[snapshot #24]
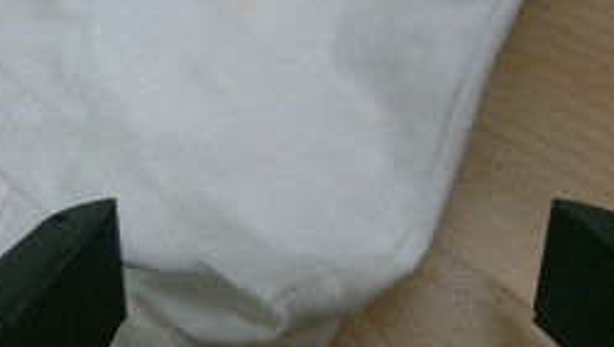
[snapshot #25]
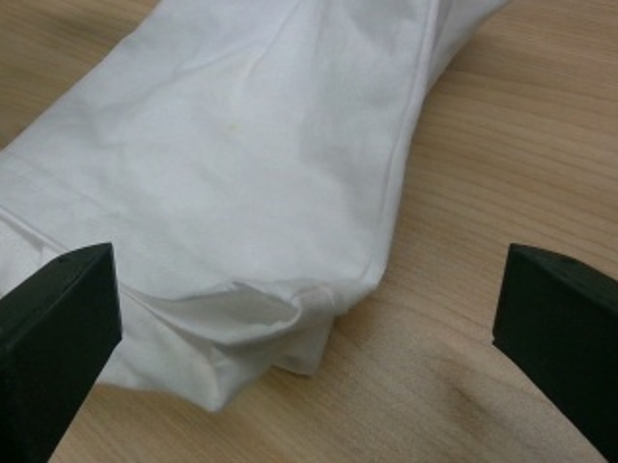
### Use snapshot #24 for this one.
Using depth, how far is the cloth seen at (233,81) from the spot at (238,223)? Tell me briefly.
approx 5.1 cm

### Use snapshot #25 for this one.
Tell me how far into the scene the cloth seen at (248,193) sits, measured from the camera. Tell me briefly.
13.6 cm from the camera.

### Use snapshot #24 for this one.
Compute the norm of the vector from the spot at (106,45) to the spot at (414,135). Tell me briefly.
Roughly 9.2 cm in a straight line.

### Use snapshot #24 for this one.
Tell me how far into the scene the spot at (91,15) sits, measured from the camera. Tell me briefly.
The depth is 15.1 cm.

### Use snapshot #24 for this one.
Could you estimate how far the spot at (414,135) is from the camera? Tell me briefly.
Around 10.3 cm.

